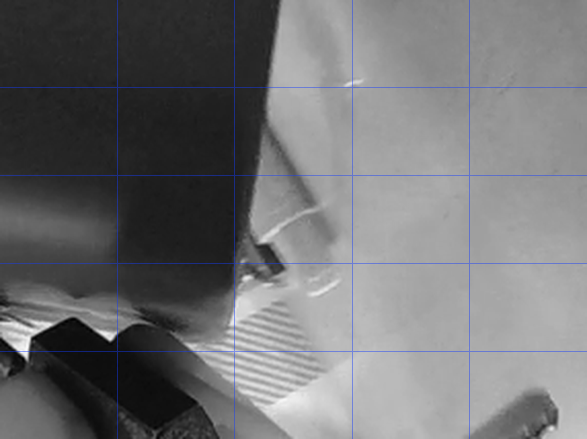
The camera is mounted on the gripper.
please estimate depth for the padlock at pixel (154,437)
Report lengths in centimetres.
About 9.4 centimeters.
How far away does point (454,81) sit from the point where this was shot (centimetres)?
About 18.9 centimeters.
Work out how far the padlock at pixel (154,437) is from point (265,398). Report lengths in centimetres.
About 72.2 centimeters.
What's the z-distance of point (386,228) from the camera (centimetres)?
About 30.2 centimeters.
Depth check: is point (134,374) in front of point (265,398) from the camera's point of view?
Yes.
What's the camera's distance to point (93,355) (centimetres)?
About 10.4 centimeters.
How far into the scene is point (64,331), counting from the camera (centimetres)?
About 10.7 centimeters.
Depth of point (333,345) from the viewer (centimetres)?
About 57.0 centimeters.
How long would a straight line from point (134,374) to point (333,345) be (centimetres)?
About 47.6 centimeters.
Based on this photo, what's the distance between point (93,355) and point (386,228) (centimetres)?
About 20.8 centimeters.
